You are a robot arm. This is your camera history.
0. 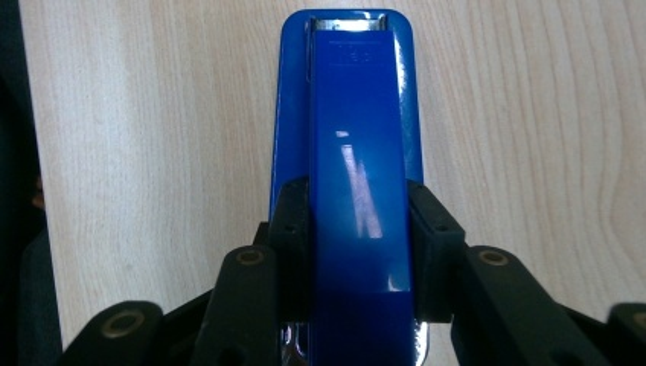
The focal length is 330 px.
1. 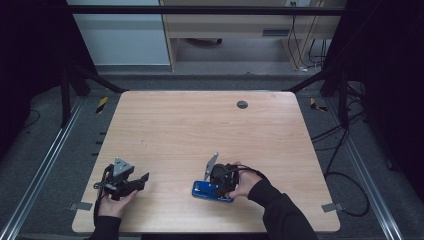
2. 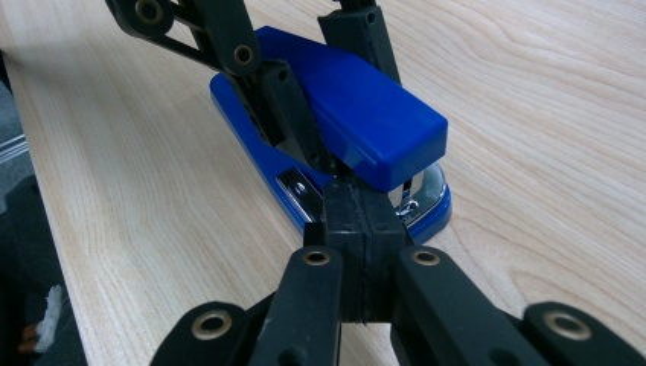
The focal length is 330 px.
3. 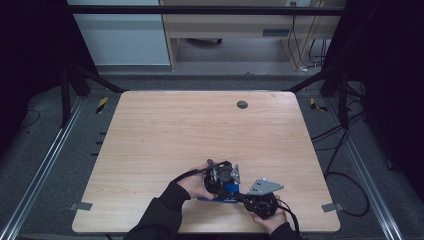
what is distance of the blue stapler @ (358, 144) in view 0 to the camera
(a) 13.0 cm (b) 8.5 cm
b
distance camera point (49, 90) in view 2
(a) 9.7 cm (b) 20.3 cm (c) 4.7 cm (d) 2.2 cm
b
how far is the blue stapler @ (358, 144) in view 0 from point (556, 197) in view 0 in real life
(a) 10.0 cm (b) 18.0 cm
a
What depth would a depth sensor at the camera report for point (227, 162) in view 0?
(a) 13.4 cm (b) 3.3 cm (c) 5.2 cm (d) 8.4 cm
a
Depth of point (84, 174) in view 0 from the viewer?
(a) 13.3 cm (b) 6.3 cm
a
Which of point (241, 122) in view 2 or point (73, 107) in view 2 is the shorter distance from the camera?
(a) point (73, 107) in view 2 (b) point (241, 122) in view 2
b
